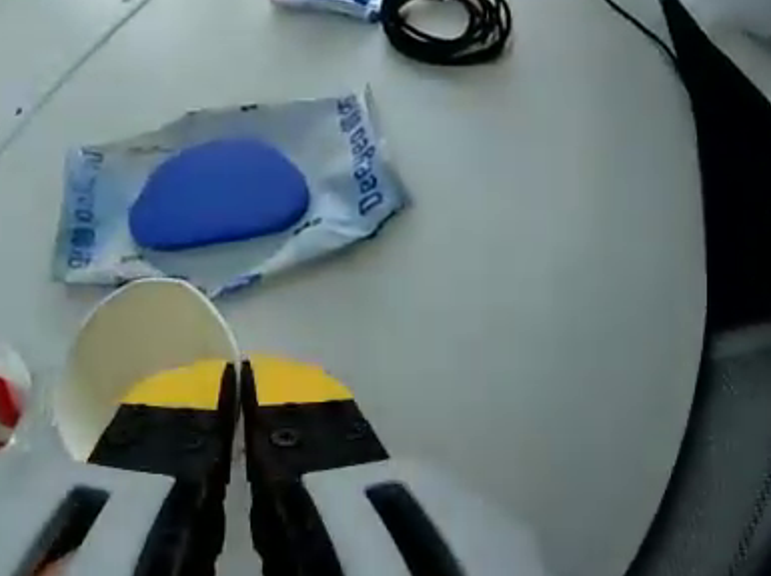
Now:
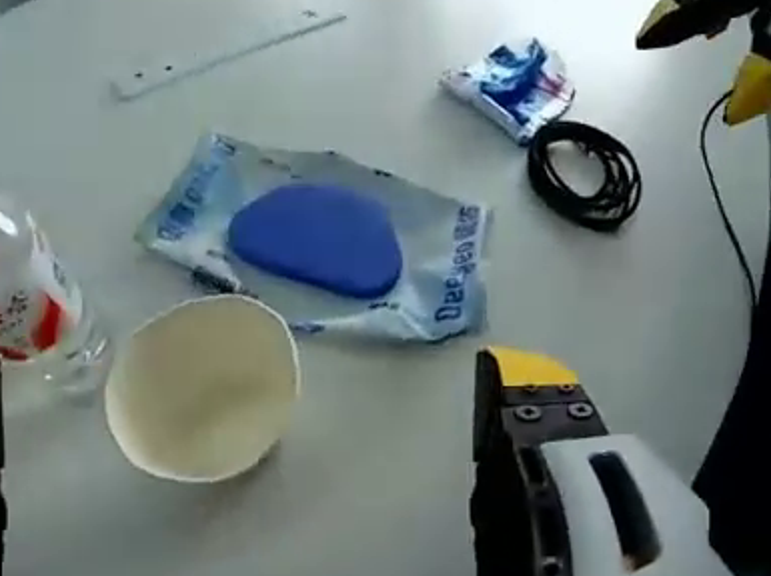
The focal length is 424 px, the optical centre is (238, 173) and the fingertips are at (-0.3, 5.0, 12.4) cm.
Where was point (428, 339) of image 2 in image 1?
[363, 236]
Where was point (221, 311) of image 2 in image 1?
[128, 307]
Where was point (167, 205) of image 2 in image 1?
[65, 235]
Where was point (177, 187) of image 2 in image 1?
[66, 214]
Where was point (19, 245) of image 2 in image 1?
out of view
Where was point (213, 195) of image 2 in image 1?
[101, 205]
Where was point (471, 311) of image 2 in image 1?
[391, 189]
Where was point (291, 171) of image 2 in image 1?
[162, 148]
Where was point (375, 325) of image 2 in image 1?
[305, 247]
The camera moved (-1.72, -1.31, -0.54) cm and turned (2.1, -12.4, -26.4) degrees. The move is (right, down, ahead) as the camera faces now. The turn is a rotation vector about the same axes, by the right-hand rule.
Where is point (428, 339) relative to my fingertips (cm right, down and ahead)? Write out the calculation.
Same point in image 1: (363, 236)
Lens distortion: too large to triangulate
Depth ≈ 19.4 cm
Right of the camera ≈ 10.0 cm
Down from the camera ≈ 8.7 cm
Offset = (right, down, depth) - fingertips = (10.0, 8.7, 19.4) - (-0.3, 5.0, 12.4) = (10.3, 3.7, 7.0) cm
If I closed now, would that point be between the fingertips? no
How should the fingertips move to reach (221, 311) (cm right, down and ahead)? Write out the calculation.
Same point in image 1: (128, 307)
Lens distortion: too large to triangulate
Depth ≈ 15.4 cm
Right of the camera ≈ -0.7 cm
Down from the camera ≈ 5.2 cm
Offset = (right, down, depth) - fingertips = (-0.7, 5.2, 15.4) - (-0.3, 5.0, 12.4) = (-0.4, 0.2, 3.0) cm
If I closed now, would that point be between the fingertips? no
